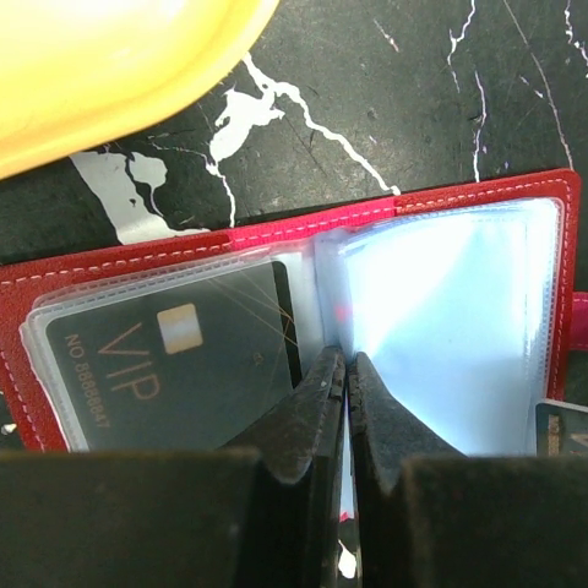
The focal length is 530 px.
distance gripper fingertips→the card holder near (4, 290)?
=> It measures 8.4 cm.
